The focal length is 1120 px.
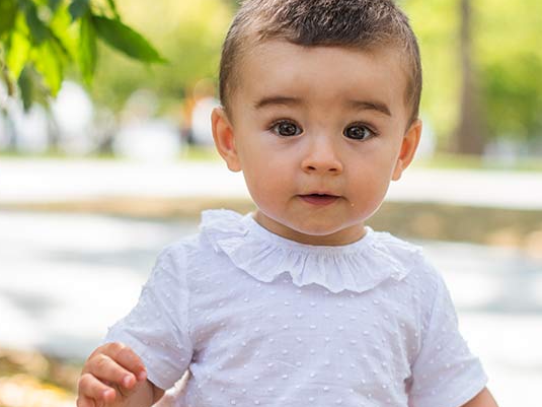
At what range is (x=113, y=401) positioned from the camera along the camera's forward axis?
1.75 m

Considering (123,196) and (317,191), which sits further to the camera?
(123,196)

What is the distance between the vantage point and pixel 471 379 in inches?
79.5

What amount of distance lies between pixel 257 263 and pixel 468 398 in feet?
1.51

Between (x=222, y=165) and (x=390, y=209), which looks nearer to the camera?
(x=390, y=209)

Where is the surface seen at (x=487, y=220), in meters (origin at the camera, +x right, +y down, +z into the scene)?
(2.22, 0.18, 11.48)

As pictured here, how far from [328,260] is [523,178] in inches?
646

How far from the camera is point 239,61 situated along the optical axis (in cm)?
192

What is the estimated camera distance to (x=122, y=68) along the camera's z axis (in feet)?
93.0

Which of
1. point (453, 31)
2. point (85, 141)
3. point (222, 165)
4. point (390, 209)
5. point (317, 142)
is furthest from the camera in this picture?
point (85, 141)

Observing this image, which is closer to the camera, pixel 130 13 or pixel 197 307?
pixel 197 307

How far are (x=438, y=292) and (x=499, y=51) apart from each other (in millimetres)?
27603

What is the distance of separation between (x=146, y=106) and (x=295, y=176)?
3413 centimetres

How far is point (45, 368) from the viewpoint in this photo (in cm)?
551

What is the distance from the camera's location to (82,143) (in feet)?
117

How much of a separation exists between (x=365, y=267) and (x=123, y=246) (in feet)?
26.9

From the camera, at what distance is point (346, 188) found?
6.08 ft

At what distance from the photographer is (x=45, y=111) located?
10.0 feet

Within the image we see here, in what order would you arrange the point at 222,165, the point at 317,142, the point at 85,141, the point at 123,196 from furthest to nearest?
the point at 85,141 → the point at 222,165 → the point at 123,196 → the point at 317,142

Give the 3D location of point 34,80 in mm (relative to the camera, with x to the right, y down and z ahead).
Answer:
(-630, -327, 3020)

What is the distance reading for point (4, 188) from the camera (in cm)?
1627

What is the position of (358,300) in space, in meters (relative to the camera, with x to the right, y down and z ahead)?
(0.15, 0.17, 1.91)

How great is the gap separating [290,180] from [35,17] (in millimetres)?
824
